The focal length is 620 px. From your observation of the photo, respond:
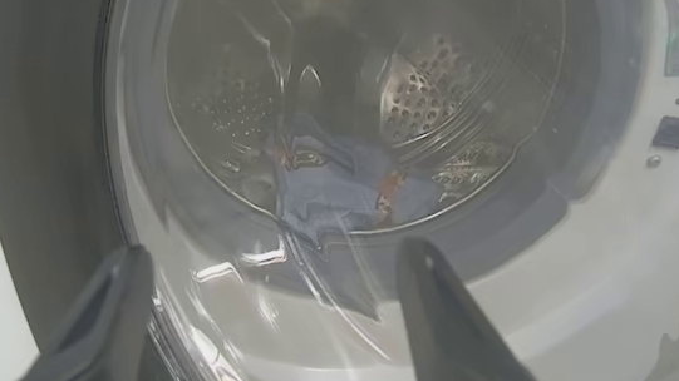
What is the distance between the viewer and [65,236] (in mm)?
329

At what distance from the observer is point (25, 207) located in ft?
1.08

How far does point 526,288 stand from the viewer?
1.483 feet

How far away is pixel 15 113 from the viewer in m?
0.30

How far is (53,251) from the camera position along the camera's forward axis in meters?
0.33

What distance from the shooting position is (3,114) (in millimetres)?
306
